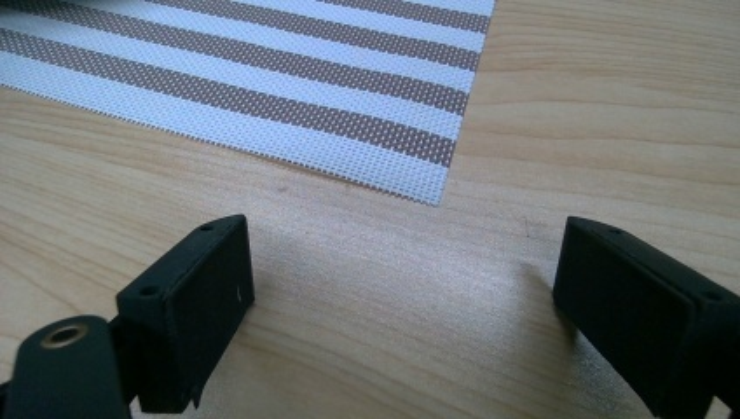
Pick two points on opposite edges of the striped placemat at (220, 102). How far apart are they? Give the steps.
Actual size ≈ 14.3 cm
Edge pixels: (63, 102), (465, 102)
Size in the image = 465 - 63 = 402 px
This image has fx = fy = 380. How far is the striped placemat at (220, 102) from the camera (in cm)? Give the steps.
Distance = focal length · actual size / size in the image = 380 · 14.3 / 402 = 13.5 cm
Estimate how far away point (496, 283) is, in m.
0.10
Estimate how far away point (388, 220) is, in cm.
11.2
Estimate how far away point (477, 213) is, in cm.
11.3
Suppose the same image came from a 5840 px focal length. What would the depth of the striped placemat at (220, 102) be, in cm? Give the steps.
Distance = focal length · actual size / size in the image = 5840 · 14.3 / 402 = 207.7 cm
